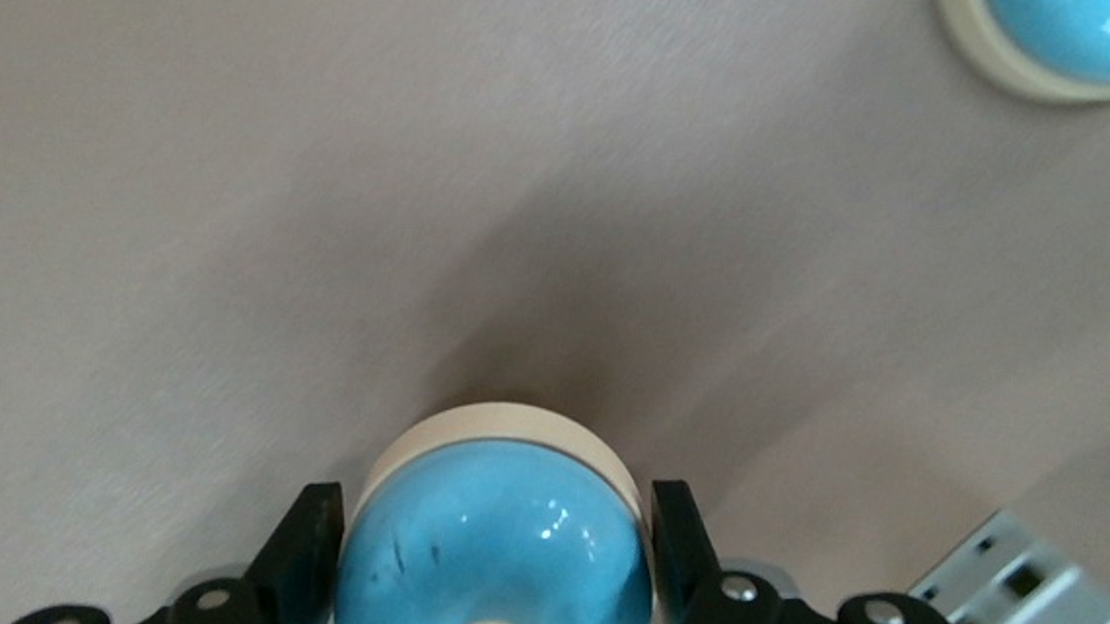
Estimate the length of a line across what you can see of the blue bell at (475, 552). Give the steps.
Real size ~ 5.4 cm
Edge pixels: (343, 552), (648, 552)
Apparent size = 648 - 343 = 305 px
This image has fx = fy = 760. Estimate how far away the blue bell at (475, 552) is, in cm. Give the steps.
Distance from the camera = focal length * real size / apparent size = 760 * 5.4 / 305 = 13.5 cm
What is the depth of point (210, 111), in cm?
17.4
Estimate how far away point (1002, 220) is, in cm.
17.1
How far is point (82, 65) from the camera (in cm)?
17.3
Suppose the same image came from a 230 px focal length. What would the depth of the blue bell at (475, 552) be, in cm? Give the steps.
Distance from the camera = focal length * real size / apparent size = 230 * 5.4 / 305 = 4.1 cm
